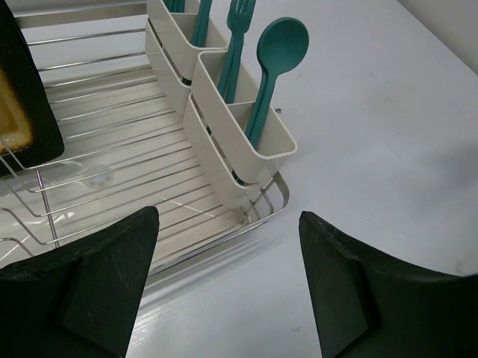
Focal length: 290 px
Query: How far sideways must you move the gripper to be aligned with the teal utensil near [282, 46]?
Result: 0.04 m right
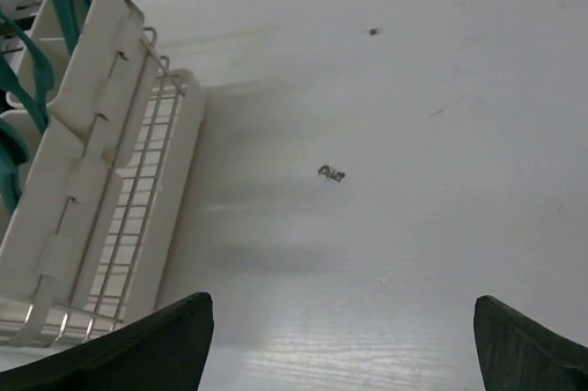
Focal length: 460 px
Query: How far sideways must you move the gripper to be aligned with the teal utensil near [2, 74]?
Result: 0.21 m left
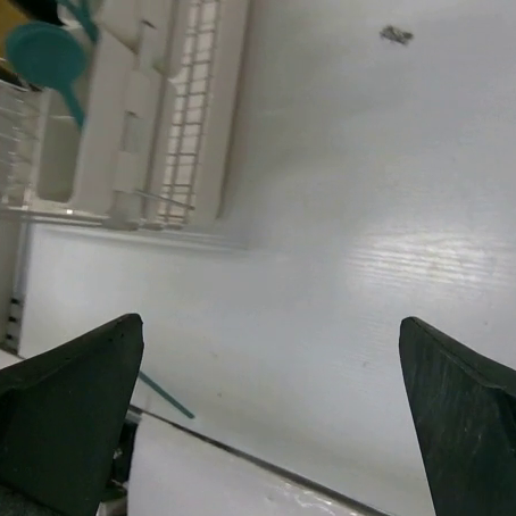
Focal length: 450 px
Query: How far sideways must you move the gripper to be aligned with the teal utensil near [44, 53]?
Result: 0.14 m left
